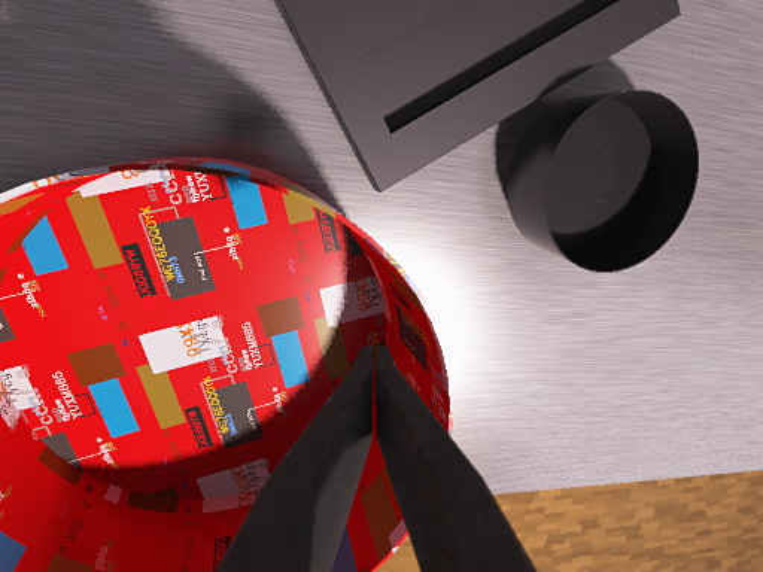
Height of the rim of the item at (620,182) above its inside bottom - 1.3 inches
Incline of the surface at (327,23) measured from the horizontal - 0°
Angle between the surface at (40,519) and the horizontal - 88°
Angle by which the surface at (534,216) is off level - 89°
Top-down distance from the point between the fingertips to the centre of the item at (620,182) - 6.8 inches
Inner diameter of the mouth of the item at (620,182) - 3.9 inches
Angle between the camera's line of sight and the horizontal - 67°
